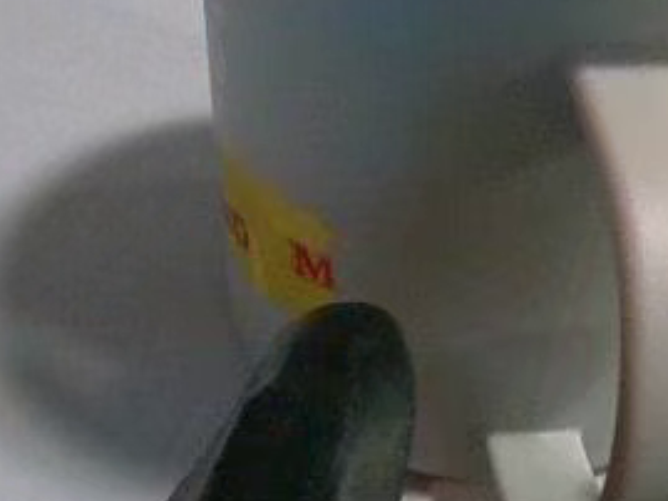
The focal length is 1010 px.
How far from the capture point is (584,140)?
8.3cm

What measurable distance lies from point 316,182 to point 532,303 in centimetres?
2.7

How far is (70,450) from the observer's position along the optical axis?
0.137 m

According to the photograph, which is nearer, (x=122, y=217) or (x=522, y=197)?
(x=522, y=197)

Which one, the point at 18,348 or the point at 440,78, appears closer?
the point at 440,78

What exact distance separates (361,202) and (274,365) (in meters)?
0.027

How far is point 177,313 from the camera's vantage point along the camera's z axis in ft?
0.510

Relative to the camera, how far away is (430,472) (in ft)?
0.426

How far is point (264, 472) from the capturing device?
7.0cm

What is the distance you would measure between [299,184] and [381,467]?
41 mm

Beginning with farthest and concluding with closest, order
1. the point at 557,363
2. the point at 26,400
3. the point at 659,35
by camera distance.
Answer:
1. the point at 26,400
2. the point at 557,363
3. the point at 659,35

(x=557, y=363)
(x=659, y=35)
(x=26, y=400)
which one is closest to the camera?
(x=659, y=35)

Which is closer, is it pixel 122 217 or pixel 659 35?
pixel 659 35

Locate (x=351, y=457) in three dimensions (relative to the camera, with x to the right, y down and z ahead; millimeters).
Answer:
(1, 15, 74)

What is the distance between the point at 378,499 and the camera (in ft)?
0.276

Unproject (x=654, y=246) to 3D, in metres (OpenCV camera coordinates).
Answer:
(0.024, 0.000, 0.073)

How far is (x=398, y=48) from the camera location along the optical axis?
0.302 ft

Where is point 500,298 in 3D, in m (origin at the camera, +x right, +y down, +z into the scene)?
(0.018, 0.005, 0.106)

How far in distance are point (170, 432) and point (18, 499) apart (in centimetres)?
2.0

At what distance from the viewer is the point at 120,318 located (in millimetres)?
155

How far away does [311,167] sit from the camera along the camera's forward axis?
11.2 centimetres

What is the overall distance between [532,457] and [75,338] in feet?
0.229
